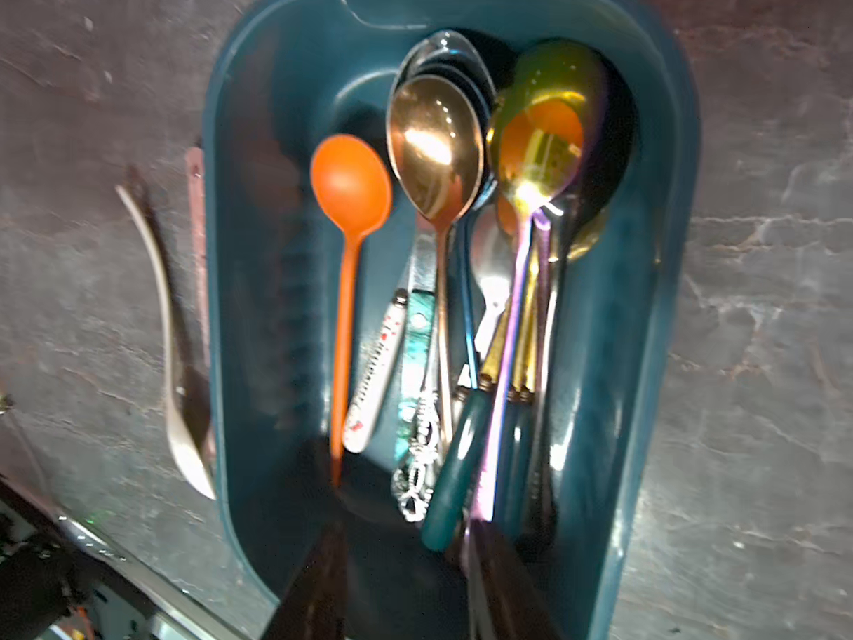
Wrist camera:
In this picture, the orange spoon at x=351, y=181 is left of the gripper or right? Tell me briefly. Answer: From the hand's current position, the orange spoon at x=351, y=181 is to the left.
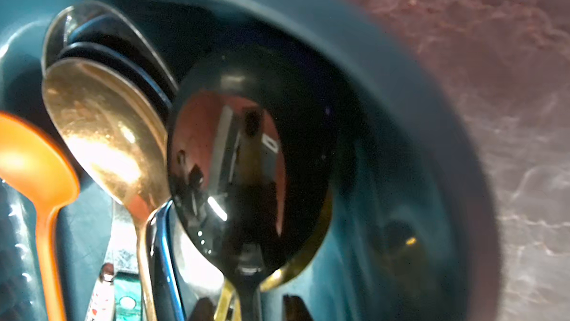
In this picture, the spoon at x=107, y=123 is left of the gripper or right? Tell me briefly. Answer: From the hand's current position, the spoon at x=107, y=123 is to the left.
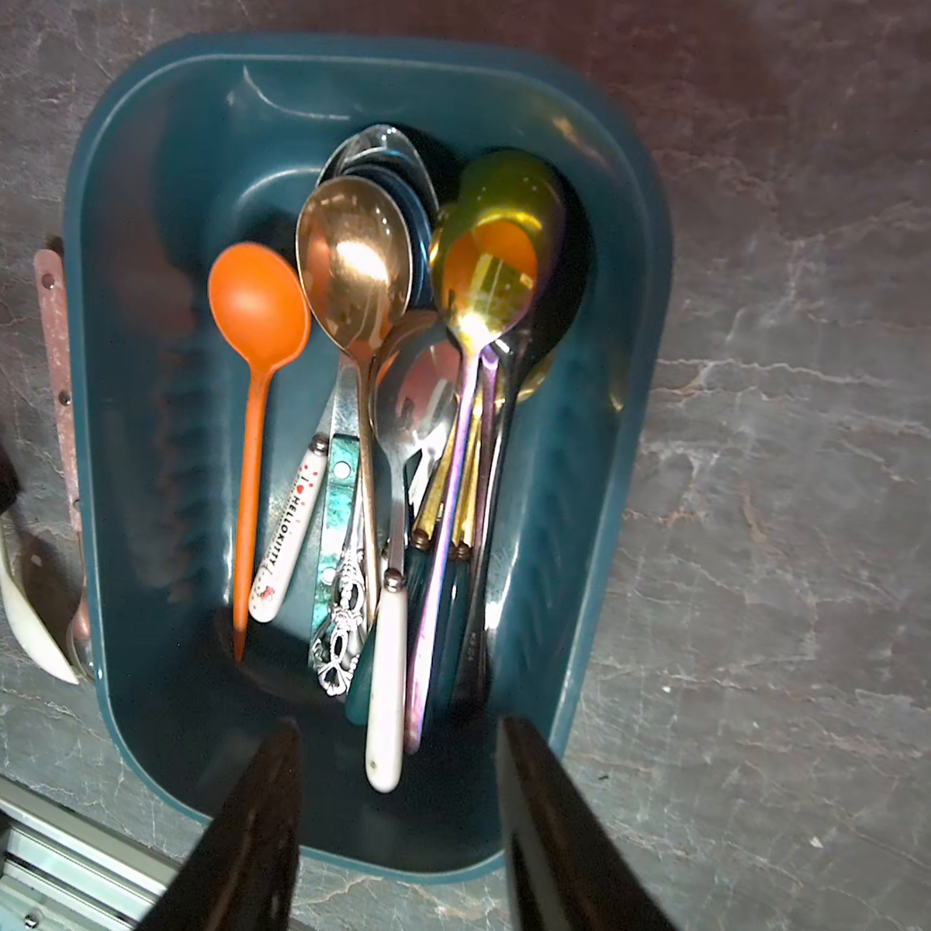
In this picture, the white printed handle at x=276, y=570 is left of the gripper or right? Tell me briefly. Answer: From the hand's current position, the white printed handle at x=276, y=570 is to the left.
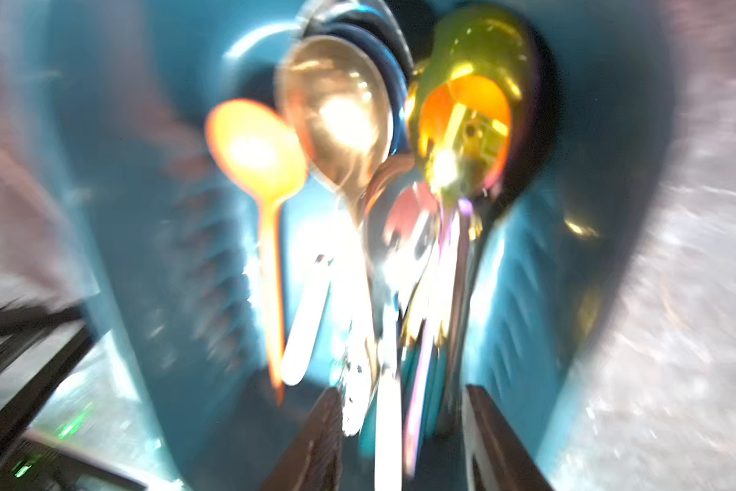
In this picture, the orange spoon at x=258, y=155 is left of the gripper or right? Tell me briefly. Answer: From the hand's current position, the orange spoon at x=258, y=155 is to the left.
